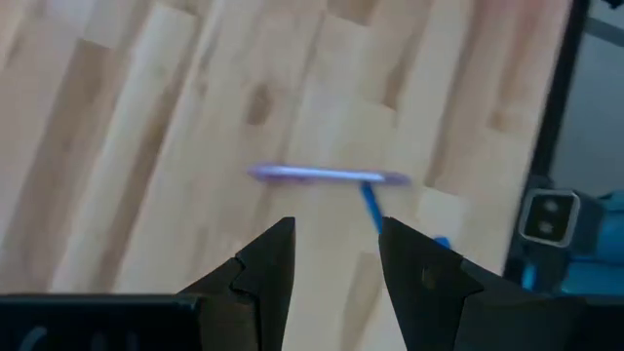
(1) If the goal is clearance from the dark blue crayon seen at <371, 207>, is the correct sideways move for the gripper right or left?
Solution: Left
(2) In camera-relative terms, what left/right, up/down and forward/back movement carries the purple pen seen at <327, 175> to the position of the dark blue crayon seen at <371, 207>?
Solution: 39 millimeters to the right, then 27 millimeters down, then 6 millimeters forward
